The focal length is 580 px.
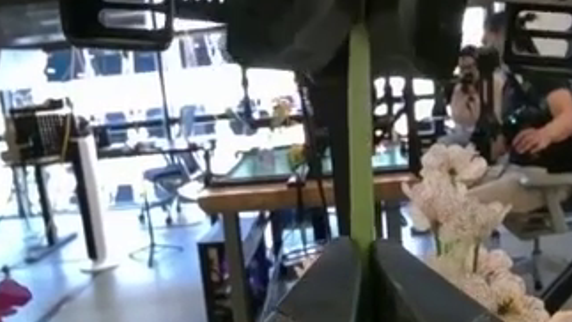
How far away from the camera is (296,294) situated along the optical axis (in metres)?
0.081

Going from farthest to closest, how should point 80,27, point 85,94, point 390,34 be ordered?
point 85,94 > point 80,27 > point 390,34

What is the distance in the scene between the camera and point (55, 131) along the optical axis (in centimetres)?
386.7

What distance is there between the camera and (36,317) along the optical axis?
3.174 m

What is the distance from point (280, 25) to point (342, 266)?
0.104 metres

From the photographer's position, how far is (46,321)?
310.0 centimetres

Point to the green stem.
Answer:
[356,126]

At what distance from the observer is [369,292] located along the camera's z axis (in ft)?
0.295

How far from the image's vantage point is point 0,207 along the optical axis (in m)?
4.274

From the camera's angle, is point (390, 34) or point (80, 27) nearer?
point (390, 34)

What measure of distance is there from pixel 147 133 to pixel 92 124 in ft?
1.222

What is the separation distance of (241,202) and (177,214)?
233.7 centimetres

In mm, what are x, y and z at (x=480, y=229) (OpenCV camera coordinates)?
(85, 30, 245)

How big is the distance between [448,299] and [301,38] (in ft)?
0.347

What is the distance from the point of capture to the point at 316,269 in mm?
91

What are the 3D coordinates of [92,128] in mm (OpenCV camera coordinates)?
(-1327, -226, 4020)

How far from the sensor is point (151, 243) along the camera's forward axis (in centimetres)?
403.2
